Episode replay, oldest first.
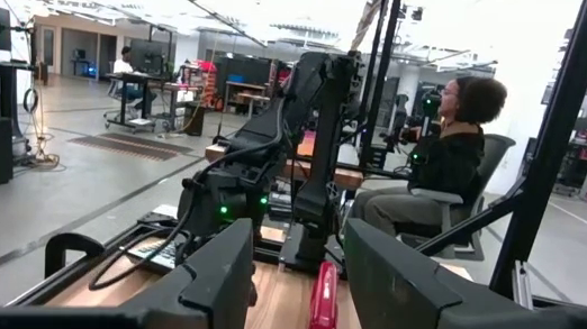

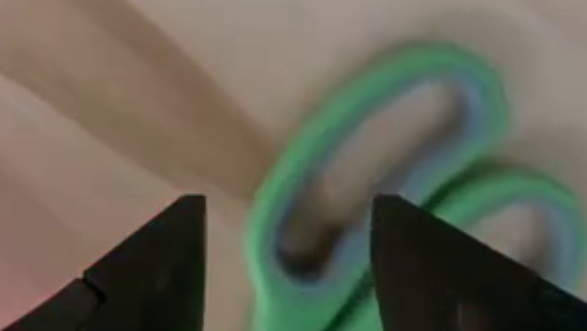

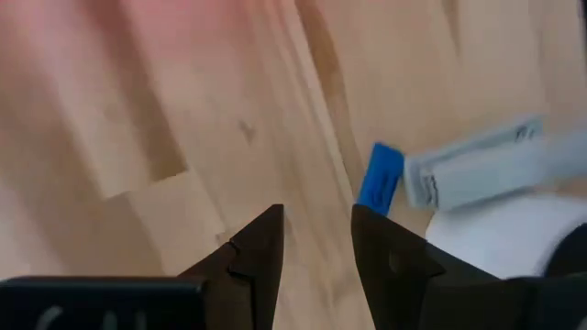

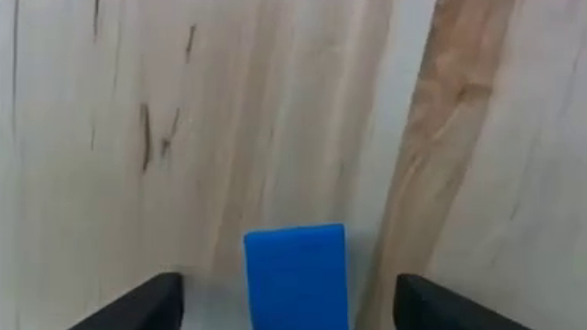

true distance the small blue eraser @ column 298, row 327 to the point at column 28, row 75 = 8cm
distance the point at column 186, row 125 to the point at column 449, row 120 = 6cm
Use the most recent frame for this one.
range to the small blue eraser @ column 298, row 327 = 11cm
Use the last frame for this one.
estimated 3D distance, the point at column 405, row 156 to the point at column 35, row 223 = 8cm
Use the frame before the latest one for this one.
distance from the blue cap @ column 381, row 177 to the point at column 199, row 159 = 12cm
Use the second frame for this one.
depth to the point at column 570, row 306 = 7cm
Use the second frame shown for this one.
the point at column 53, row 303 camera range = 7cm
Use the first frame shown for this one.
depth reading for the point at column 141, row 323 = 3cm
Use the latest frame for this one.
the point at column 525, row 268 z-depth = 12cm
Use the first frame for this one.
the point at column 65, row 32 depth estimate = 550cm
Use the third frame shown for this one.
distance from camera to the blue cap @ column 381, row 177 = 21cm
